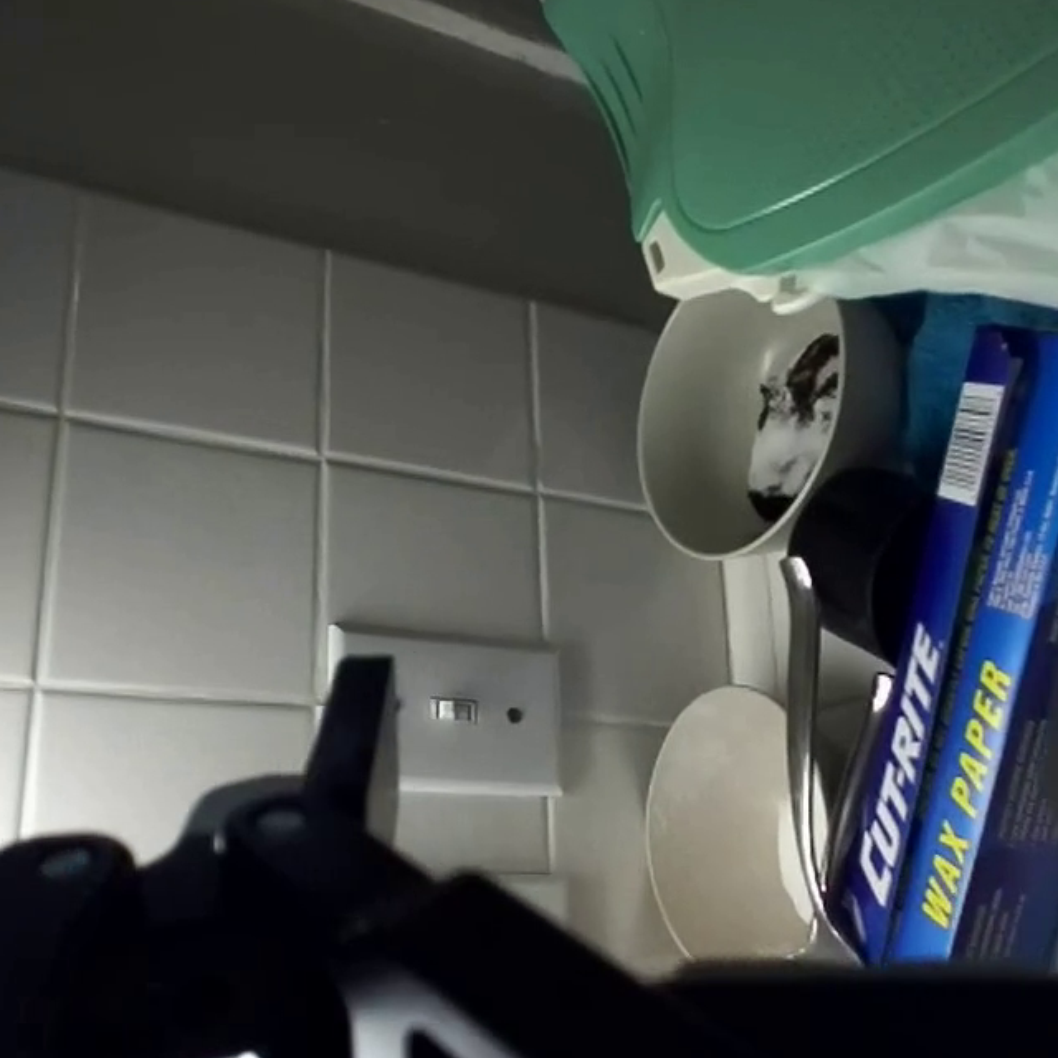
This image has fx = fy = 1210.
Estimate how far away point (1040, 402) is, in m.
0.399
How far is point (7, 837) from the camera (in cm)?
43.9
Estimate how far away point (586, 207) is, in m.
0.660
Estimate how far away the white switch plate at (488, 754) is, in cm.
53.3
